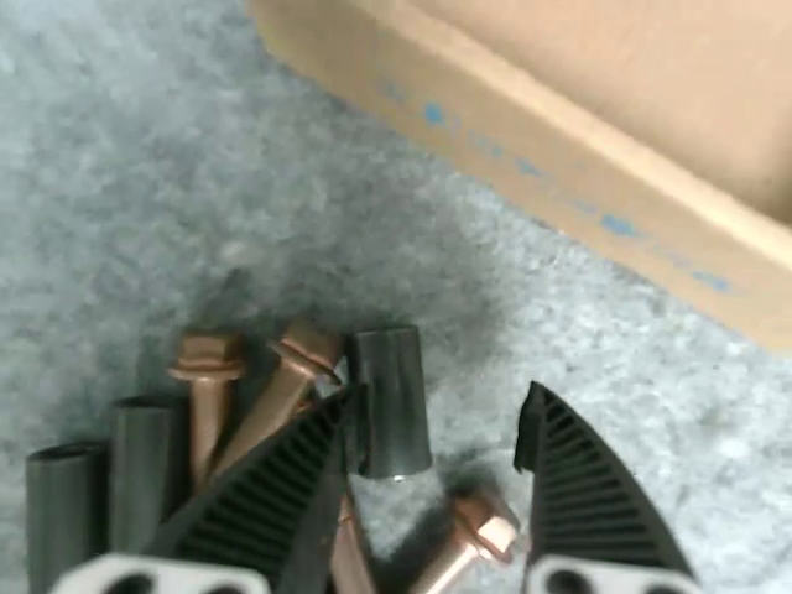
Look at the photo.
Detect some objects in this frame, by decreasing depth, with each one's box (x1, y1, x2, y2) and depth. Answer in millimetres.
cardboard box: [250, 0, 792, 351], 144 mm
copper hex bolt: [168, 334, 245, 490], 132 mm
copper hex bolt: [210, 318, 342, 476], 131 mm
copper hex bolt: [408, 494, 519, 594], 130 mm
black cylinder: [26, 442, 109, 594], 129 mm
black cylinder: [346, 325, 432, 479], 129 mm
black cylinder: [110, 396, 191, 553], 128 mm

